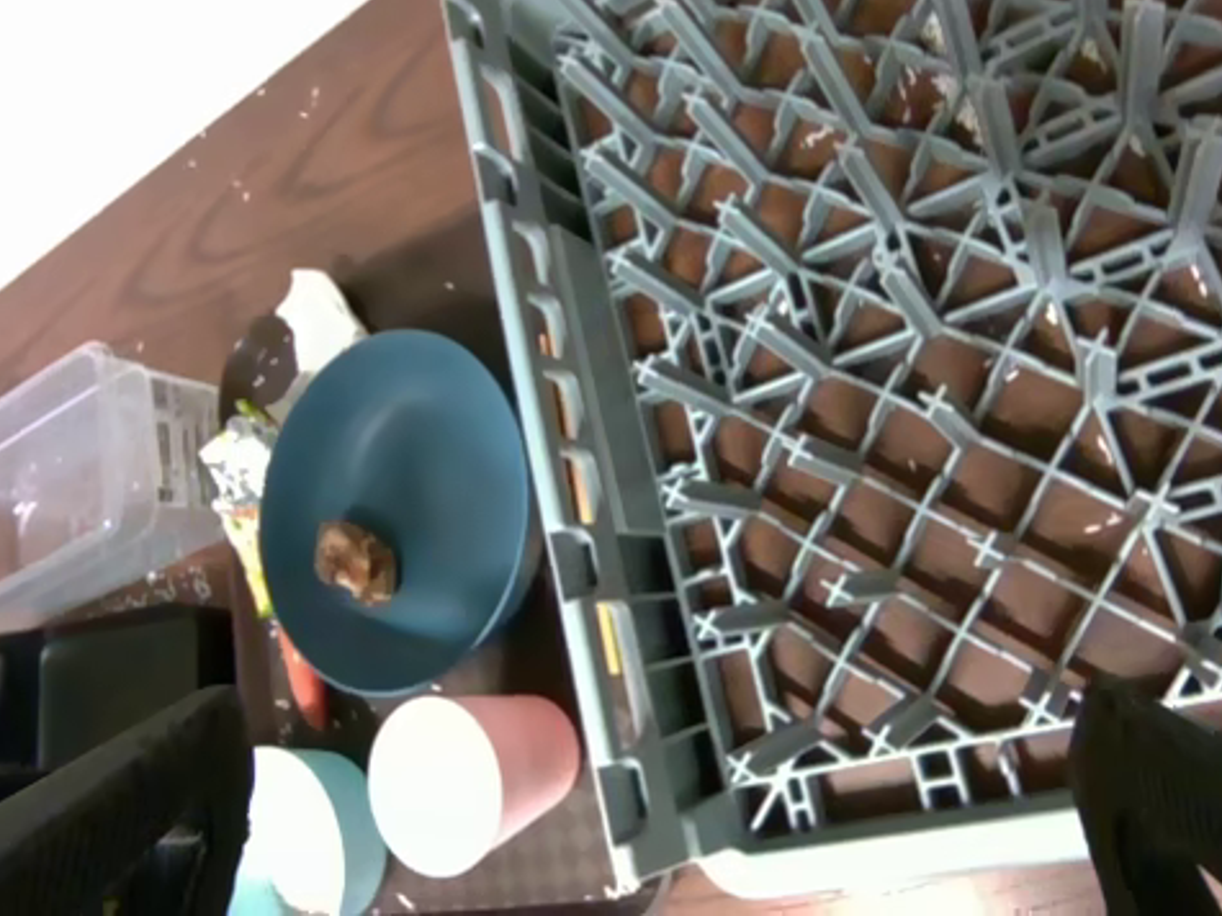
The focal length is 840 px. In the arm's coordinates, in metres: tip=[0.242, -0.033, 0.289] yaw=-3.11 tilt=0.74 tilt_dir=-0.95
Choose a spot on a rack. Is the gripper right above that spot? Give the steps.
Rack: pixel (888, 376)
Spot straight below the gripper: (985, 636)
Error right in the picture ≈ -0.037 m
Error up in the picture ≈ 0.115 m
Picture right, in the arm's axes = (cos(yaw), sin(yaw)) = (cos(-3.11), sin(-3.11)) = (-1.000, -0.032)
Picture up, in the arm's axes = (-sin(yaw), cos(yaw)) = (0.032, -1.000)
Move = error right × picture right + error up × picture up = -0.037 × (-1.000, -0.032) + 0.115 × (0.032, -1.000) = (0.041, -0.114) m
Target = tip + move = (0.242, -0.033) + (0.041, -0.114) = (0.283, -0.147) m
Distance to move = √(0.041² + (-0.114)²) = 0.121 m
Lined up (within 0.02 m)? 0.121 ≥ 0.02, so no
